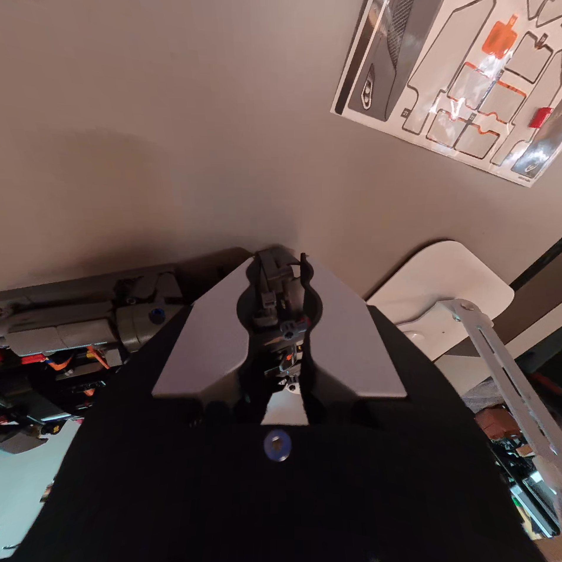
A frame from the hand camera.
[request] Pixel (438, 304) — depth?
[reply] 223 millimeters
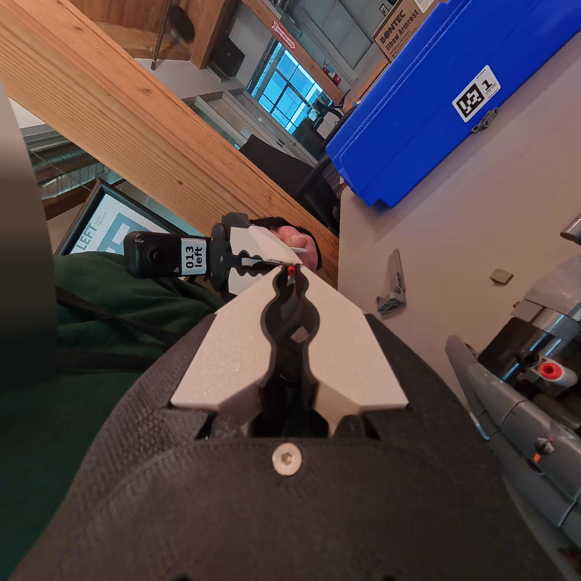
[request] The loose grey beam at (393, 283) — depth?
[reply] 241 millimeters
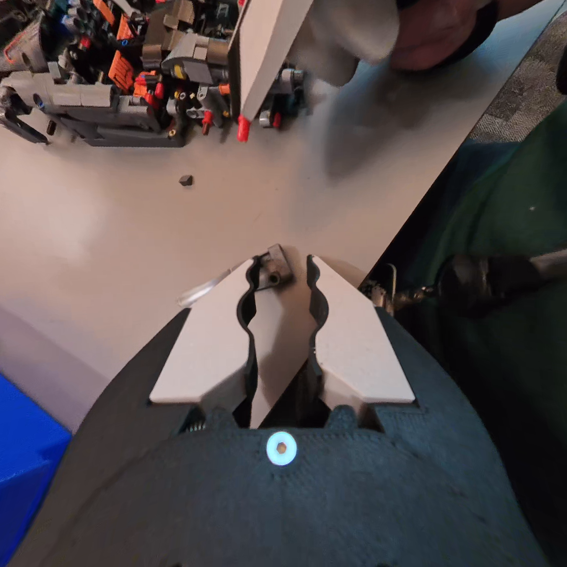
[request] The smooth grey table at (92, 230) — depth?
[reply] 203 millimeters
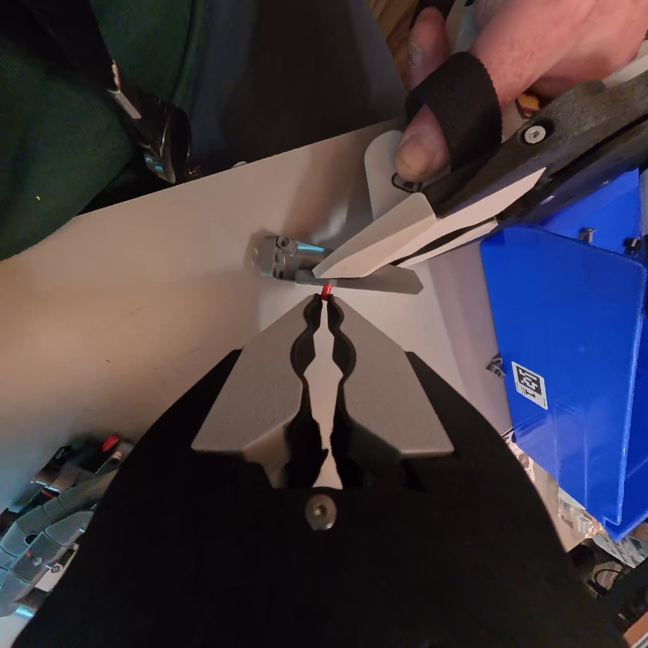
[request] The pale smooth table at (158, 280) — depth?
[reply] 149 millimeters
